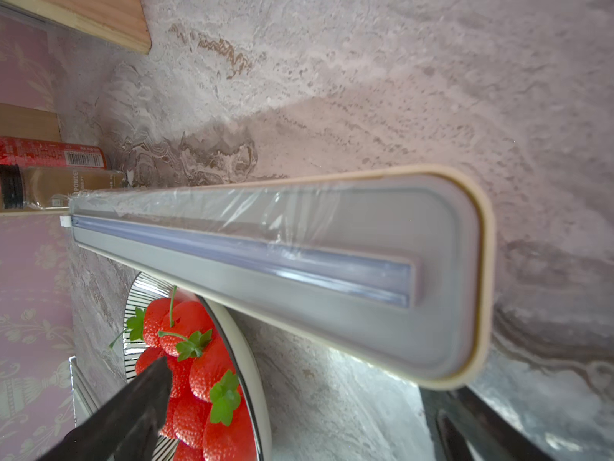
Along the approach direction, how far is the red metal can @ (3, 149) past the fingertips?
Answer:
21.8 centimeters
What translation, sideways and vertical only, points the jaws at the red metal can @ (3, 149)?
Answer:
left by 31.3 centimeters, then up by 3.3 centimeters
